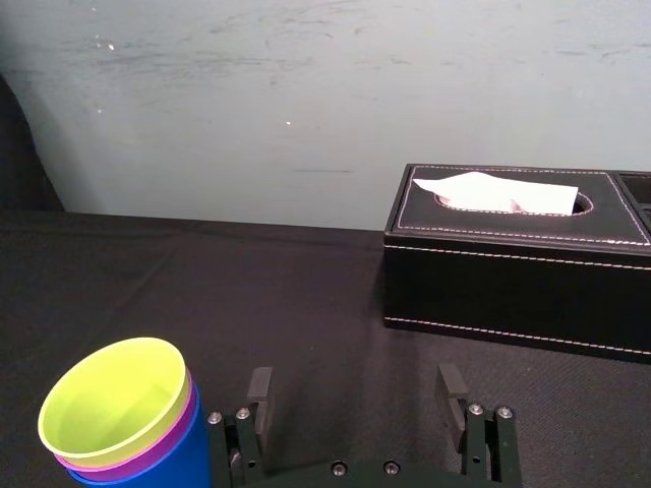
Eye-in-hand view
I wonder if the spot at [329, 207] is further away from the camera than the spot at [431, 130]. Yes or no?
=> Yes
camera distance: the spot at [624, 185] less than the spot at [336, 147]? Yes or no?
=> Yes
Distance of the spot at [596, 293] from camera < 30 in? Yes or no?
=> Yes
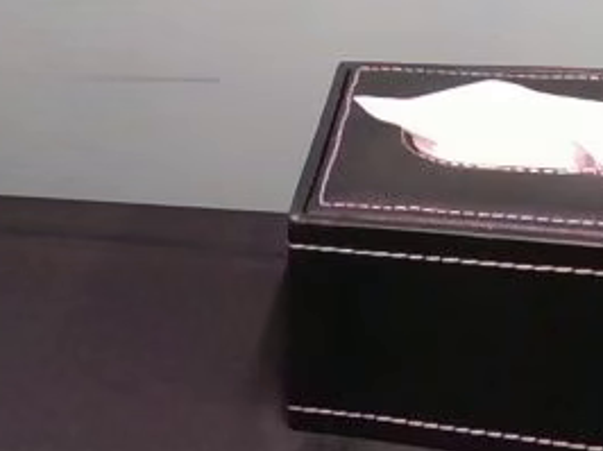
I wonder if the spot at [508, 395] is further away from the camera than the spot at [125, 41]. Yes or no?
=> No
camera distance: the spot at [361, 53] less than the spot at [402, 232]? Yes or no?
=> No
Distance of the spot at [14, 48] from camera < 20 in? Yes or no?
=> No
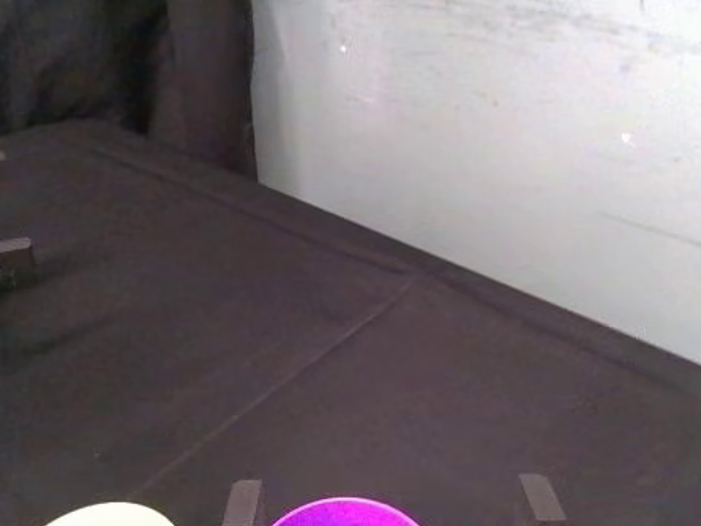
I wonder if the spot at [308, 368] is further away from the camera than the spot at [412, 171]. Yes or no?
=> No
camera distance: the spot at [678, 223] less than the spot at [307, 163]? Yes or no?
=> Yes
Distance of the spot at [43, 21] from camera < 10 in? Yes or no?
=> No
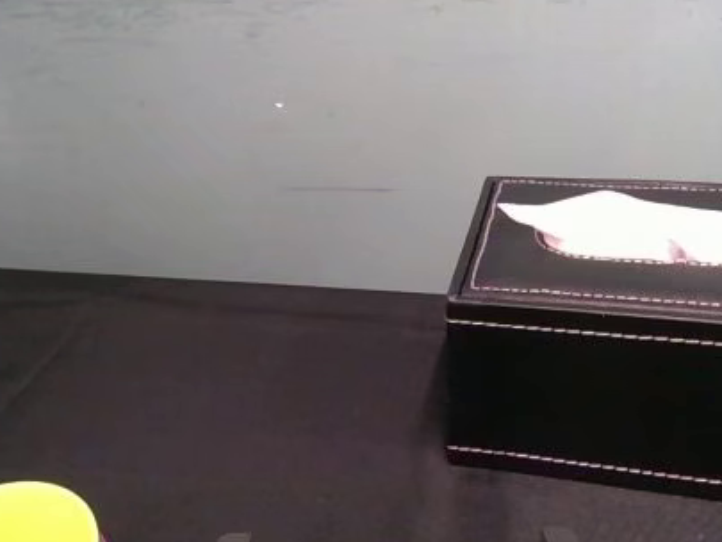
I wonder if the spot at [270, 191] is further away from the camera than the spot at [152, 293]. Yes or no?
=> Yes
camera distance: the spot at [32, 177] less than the spot at [719, 505]? Yes or no?
=> No
Distance of the spot at [216, 6] from camera < 14 in? Yes or no?
=> No
